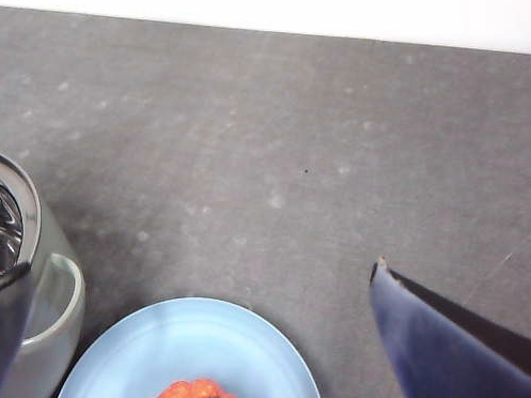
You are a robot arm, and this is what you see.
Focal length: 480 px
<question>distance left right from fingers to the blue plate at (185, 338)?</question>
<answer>0.6 in to the left</answer>
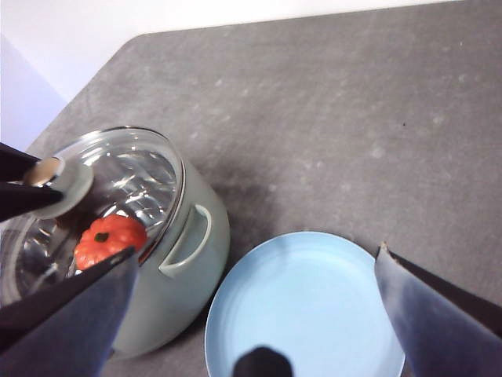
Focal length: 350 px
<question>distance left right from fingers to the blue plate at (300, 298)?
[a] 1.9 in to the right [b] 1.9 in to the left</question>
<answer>a</answer>
